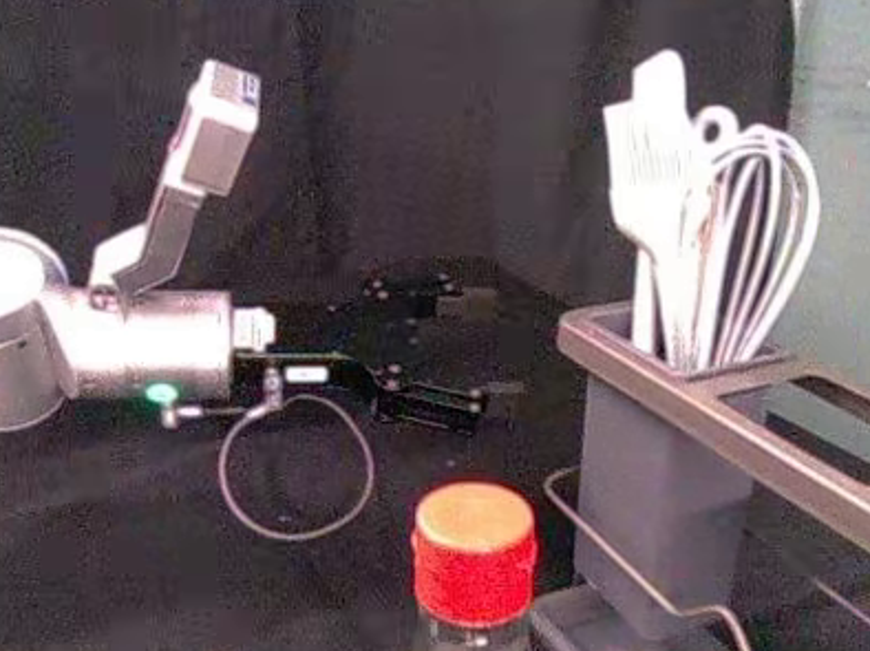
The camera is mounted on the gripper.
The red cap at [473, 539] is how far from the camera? 8.1 in.
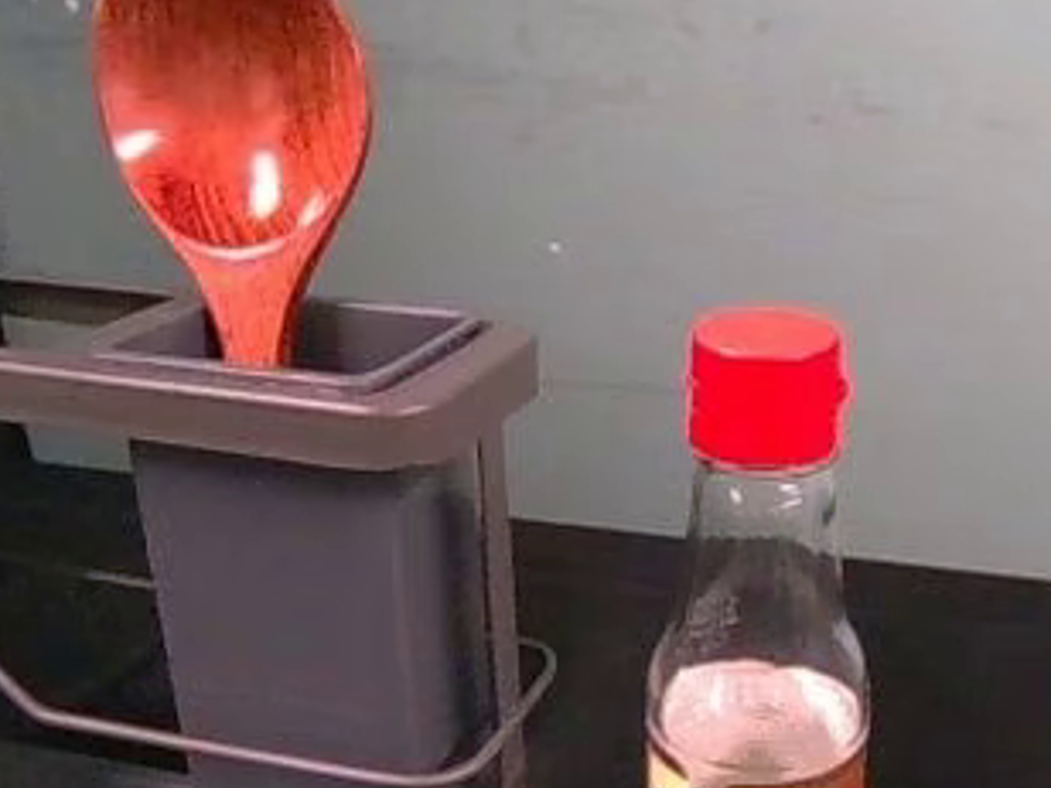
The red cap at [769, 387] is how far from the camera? 9.3 in.
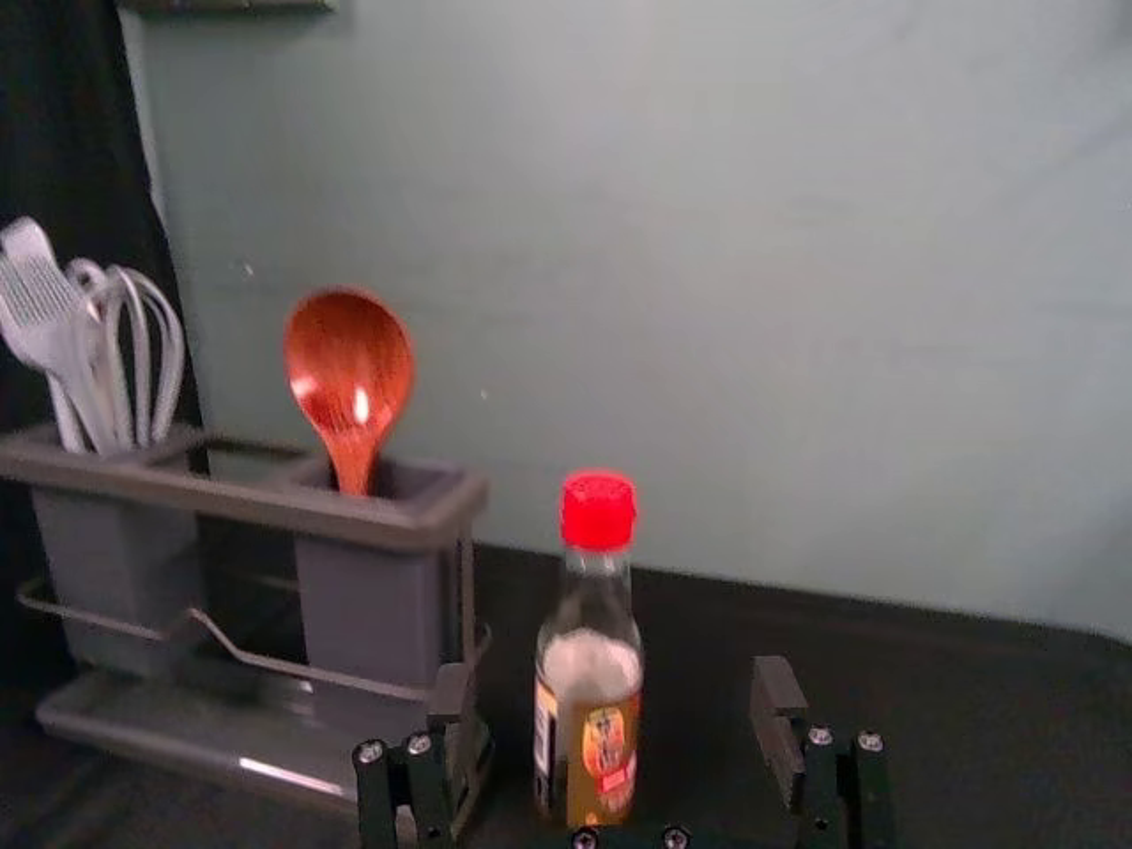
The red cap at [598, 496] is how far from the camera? 10.5 in.
